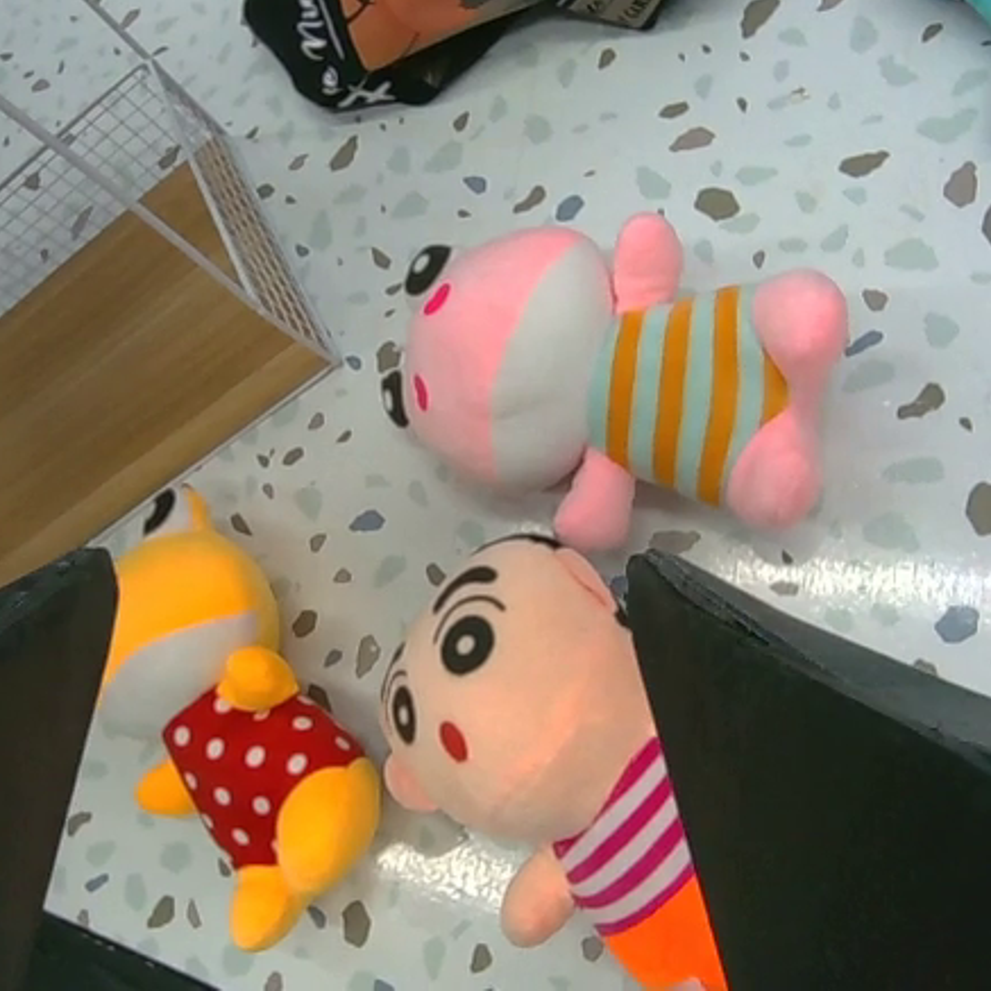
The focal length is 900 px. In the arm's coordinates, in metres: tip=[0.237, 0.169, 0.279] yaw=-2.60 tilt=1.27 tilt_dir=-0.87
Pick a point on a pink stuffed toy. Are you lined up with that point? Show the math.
Pink stuffed toy: at (554, 366)
Where the gripper would land, going straight down: (623, 681)
Error right in the picture ≈ -0.014 m
Error up in the picture ≈ 0.120 m
Picture right, in the arm's axes = (cos(yaw), sin(yaw)) = (cos(-2.60), sin(-2.60)) = (-0.857, -0.516)
Picture up, in the arm's axes = (-sin(yaw), cos(yaw)) = (0.516, -0.857)
Move = error right × picture right + error up × picture up = -0.014 × (-0.857, -0.516) + 0.120 × (0.516, -0.857) = (0.074, -0.096) m
Target = tip + move = (0.237, 0.169) + (0.074, -0.096) = (0.311, 0.073) m
Distance to move = √(0.074² + (-0.096)²) = 0.121 m
Lined up (within 0.02 m)? 0.121 ≥ 0.02, so no
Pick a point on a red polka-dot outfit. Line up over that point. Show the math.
Red polka-dot outfit: at (243, 763)
Where the gripper would land, going straight down: (623, 681)
Error right in the picture ≈ -0.162 m
Error up in the picture ≈ -0.024 m
Picture right, in the arm's axes = (cos(yaw), sin(yaw)) = (cos(-2.60), sin(-2.60)) = (-0.857, -0.516)
Picture up, in the arm's axes = (-sin(yaw), cos(yaw)) = (0.516, -0.857)
Move = error right × picture right + error up × picture up = -0.162 × (-0.857, -0.516) + (-0.024) × (0.516, -0.857) = (0.126, 0.104) m
Target = tip + move = (0.237, 0.169) + (0.126, 0.104) = (0.363, 0.273) m
Distance to move = √(0.126² + 0.104²) = 0.163 m
Lined up before the move (within 0.02 m)? 0.163 ≥ 0.02, so no
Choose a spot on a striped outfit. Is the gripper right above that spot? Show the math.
Striped outfit: at (685, 384)
Where the gripper would land, going straight down: (623, 681)
Error right in the picture ≈ 0.031 m
Error up in the picture ≈ 0.108 m
Picture right, in the arm's axes = (cos(yaw), sin(yaw)) = (cos(-2.60), sin(-2.60)) = (-0.857, -0.516)
Picture up, in the arm's axes = (-sin(yaw), cos(yaw)) = (0.516, -0.857)
Move = error right × picture right + error up × picture up = 0.031 × (-0.857, -0.516) + 0.108 × (0.516, -0.857) = (0.029, -0.109) m
Target = tip + move = (0.237, 0.169) + (0.029, -0.109) = (0.266, 0.060) m
Distance to move = √(0.029² + (-0.109)²) = 0.113 m
Lined up (within 0.02 m)? 0.113 ≥ 0.02, so no
